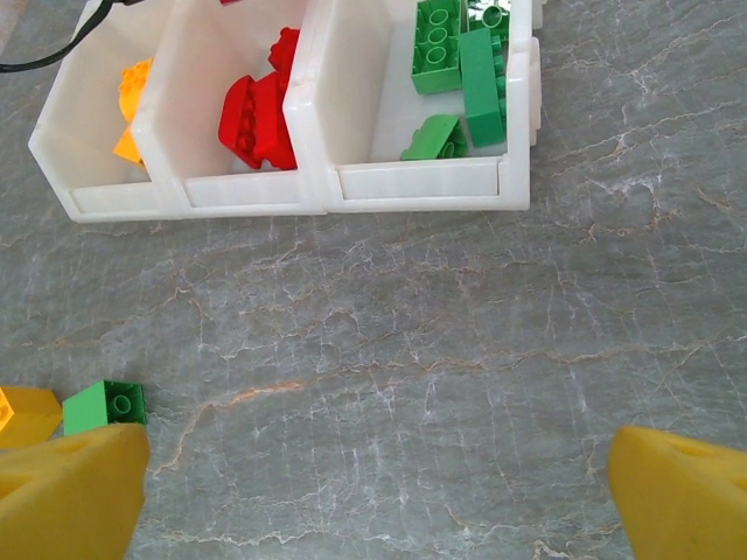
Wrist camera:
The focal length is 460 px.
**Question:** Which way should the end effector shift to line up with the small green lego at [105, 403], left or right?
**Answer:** left

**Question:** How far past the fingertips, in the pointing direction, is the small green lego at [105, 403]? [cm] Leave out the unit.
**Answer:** 16.2

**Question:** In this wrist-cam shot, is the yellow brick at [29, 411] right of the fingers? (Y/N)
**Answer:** N

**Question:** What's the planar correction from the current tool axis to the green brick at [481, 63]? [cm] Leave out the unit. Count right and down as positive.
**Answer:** [6.0, -6.8]

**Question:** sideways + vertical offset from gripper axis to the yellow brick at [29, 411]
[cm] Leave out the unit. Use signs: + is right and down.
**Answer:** [-25.3, 15.8]

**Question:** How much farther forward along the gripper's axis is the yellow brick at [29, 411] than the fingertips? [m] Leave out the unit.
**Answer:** 0.183

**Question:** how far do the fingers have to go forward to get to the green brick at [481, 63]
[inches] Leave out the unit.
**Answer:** 8.9

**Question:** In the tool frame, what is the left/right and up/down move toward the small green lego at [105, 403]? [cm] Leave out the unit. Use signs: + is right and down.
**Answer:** [-17.9, 13.2]

